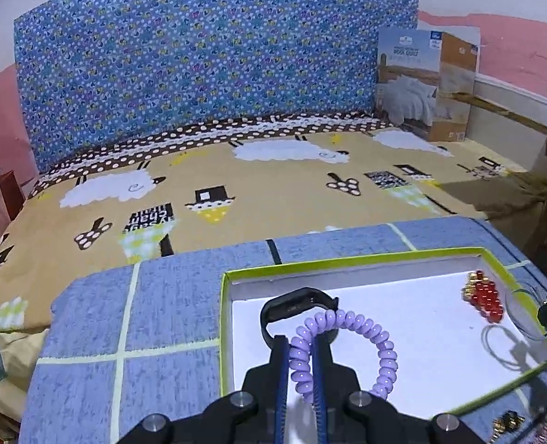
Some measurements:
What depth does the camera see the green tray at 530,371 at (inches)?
4.7
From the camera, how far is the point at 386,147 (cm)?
93.0
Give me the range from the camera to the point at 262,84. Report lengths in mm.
1163
